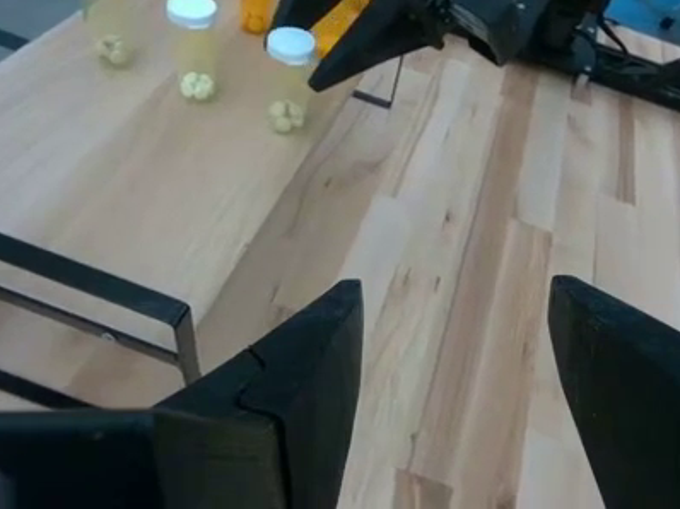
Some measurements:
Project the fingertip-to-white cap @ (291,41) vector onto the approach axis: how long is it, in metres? 0.225
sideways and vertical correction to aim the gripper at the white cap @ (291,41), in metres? 0.075 to the left, then 0.037 up
